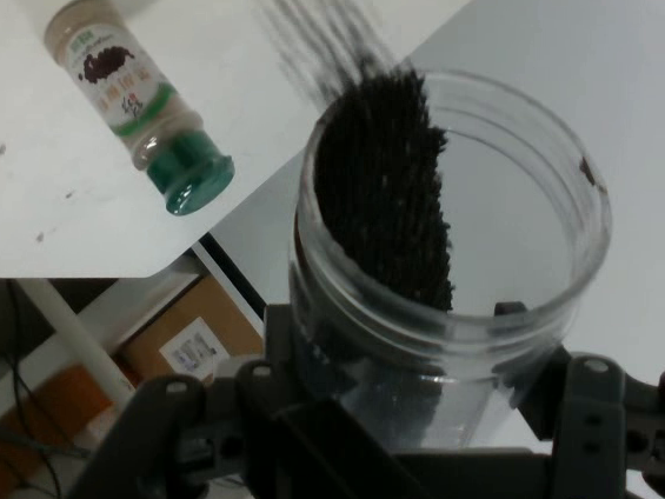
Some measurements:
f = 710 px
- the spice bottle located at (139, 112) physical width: 3.4 centimeters
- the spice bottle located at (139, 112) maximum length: 10.8 centimeters
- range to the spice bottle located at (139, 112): 31.5 centimeters
